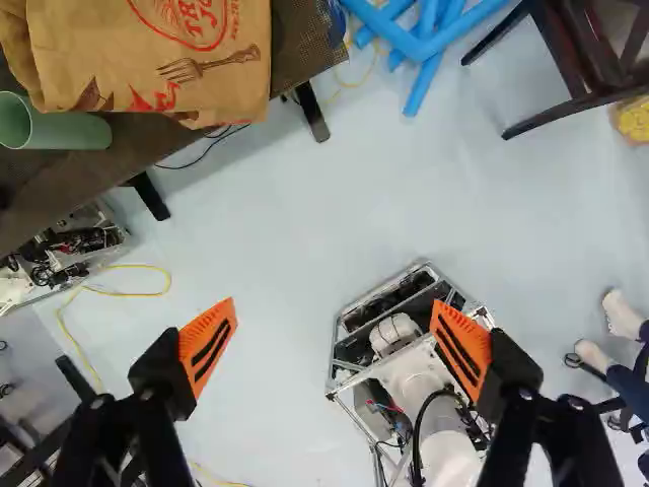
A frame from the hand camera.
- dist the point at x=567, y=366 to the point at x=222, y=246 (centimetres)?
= 199.3
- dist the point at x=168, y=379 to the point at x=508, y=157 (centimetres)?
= 136.5
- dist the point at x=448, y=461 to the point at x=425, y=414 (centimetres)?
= 11.2
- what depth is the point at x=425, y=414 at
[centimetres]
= 58.9
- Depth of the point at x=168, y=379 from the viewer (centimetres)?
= 10.9
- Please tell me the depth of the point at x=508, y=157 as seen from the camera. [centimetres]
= 106.5
